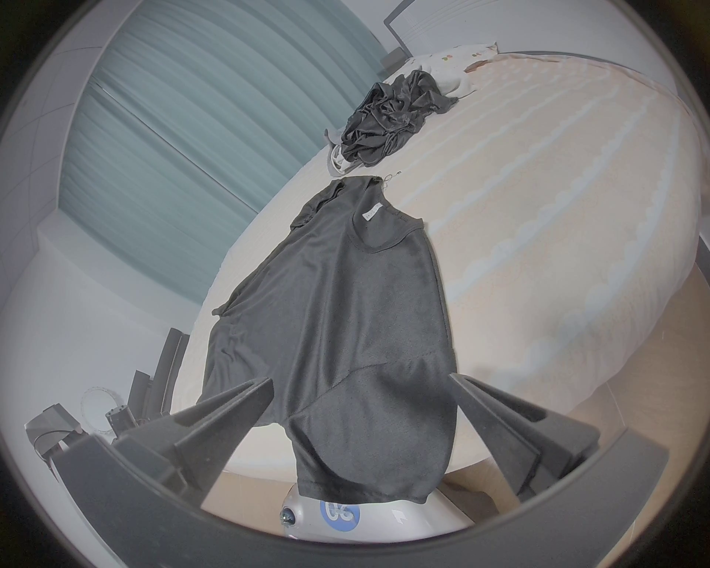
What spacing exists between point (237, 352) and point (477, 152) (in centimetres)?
53.2

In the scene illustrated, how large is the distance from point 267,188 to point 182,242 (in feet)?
3.674

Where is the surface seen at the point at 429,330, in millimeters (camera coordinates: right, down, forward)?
(57, 35, 138)

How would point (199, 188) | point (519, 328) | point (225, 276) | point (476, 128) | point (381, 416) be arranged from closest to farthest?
point (519, 328) < point (381, 416) < point (476, 128) < point (225, 276) < point (199, 188)

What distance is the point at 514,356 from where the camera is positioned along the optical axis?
95 millimetres

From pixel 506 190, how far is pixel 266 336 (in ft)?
1.244

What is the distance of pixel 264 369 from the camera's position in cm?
25.1

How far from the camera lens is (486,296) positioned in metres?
0.125

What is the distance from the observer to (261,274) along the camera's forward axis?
42.7cm

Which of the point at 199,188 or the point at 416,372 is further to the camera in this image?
the point at 199,188

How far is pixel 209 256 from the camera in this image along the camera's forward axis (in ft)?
5.785

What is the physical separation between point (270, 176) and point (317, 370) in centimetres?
169.7

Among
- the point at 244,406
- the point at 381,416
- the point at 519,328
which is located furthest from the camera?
the point at 381,416

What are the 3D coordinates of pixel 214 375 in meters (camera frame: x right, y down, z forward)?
(-0.330, 0.215, 0.363)

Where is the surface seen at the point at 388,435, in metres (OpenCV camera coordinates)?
(0.025, 0.109, 0.114)

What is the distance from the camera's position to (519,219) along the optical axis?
0.130 metres

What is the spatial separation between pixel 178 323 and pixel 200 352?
2033 millimetres

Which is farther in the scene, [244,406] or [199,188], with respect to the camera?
[199,188]

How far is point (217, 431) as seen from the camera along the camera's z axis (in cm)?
4.7

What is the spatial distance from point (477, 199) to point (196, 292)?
2.865m

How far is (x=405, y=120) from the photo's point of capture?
13.49 inches

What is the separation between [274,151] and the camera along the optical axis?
1.264 m
